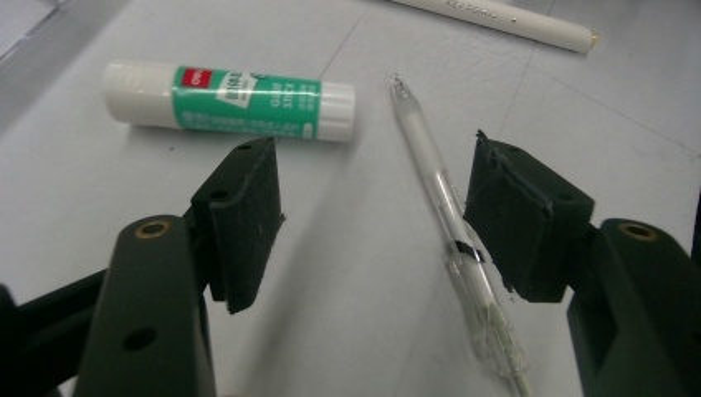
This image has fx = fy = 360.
Input: Sanity check: how long is the glue stick really? Measure in cm.
Output: I'd put the glue stick at 9.5 centimetres.
Input: how wide the glue stick is? Measure in cm.
Output: roughly 2.4 centimetres
Input: Range to the pen near (495, 343)? Measure in cm.
Output: Maybe 15.0 centimetres.
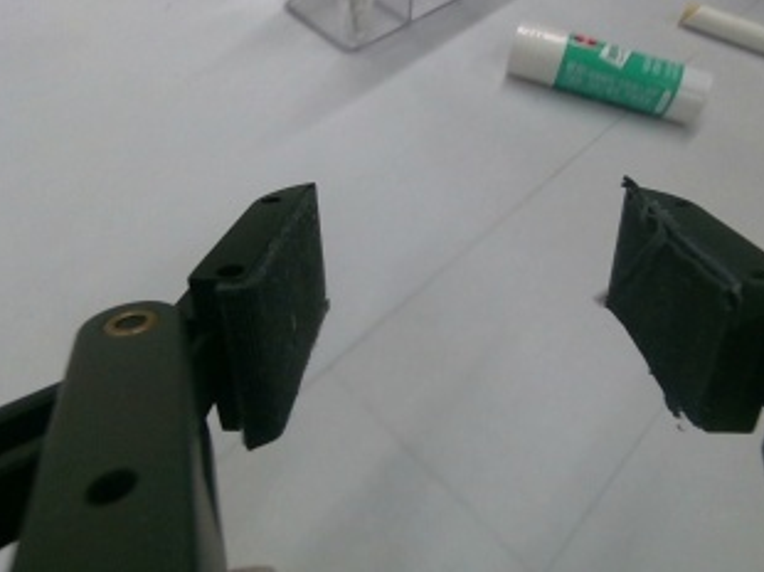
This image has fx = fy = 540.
Input: Range to the glue stick near (587, 67)? Measure in cm.
Output: Maybe 25.5 centimetres.
